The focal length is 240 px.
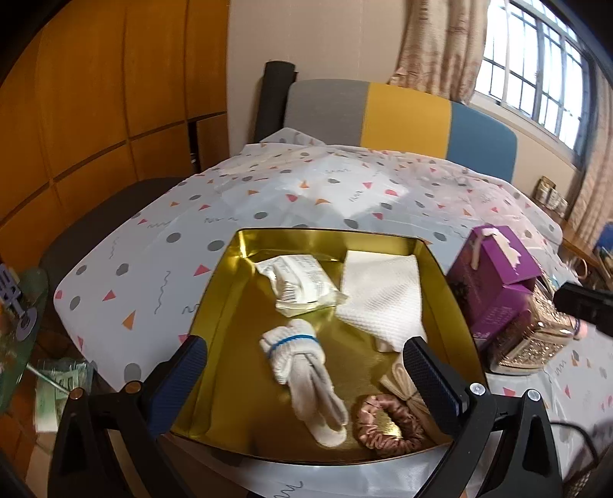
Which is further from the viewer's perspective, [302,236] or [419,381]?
[302,236]

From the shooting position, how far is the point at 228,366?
224mm

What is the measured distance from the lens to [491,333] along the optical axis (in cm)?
20.8

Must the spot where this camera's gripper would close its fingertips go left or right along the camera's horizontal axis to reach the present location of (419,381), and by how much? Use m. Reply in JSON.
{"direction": "right", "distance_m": 0.052}

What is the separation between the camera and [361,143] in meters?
0.909

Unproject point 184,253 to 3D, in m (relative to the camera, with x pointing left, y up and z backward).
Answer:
(0.207, 0.024, -0.370)

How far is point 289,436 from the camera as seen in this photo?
0.562 ft

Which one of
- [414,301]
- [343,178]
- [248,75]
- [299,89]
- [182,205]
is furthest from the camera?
[248,75]

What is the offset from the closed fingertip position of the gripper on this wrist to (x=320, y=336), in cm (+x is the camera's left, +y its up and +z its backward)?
(-1.8, -4.3, -12.5)

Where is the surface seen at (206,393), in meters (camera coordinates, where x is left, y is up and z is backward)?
(0.098, -0.126, -0.196)

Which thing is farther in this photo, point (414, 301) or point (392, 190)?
point (392, 190)

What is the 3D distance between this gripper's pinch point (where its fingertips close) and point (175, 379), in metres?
0.076

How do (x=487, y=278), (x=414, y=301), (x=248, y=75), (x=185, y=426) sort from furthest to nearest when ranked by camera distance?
(x=248, y=75) → (x=414, y=301) → (x=487, y=278) → (x=185, y=426)

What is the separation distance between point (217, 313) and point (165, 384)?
0.200 metres

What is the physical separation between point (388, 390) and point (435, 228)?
395mm

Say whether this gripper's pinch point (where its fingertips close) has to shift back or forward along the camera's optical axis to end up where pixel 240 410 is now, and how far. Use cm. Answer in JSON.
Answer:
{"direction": "forward", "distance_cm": 5.8}

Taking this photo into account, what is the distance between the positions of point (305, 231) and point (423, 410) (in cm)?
27.1

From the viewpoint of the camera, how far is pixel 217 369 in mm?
220

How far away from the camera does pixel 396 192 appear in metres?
0.575

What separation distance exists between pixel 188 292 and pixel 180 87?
3.793 feet

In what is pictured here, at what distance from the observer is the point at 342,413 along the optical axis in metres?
0.164

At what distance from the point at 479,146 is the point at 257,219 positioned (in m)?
1.012

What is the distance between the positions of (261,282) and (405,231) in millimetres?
303

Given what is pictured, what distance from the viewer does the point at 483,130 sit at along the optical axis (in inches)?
27.06

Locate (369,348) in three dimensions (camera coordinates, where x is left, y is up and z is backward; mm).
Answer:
(-72, -90, -245)

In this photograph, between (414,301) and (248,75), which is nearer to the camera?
(414,301)

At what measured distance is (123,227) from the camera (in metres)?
0.445
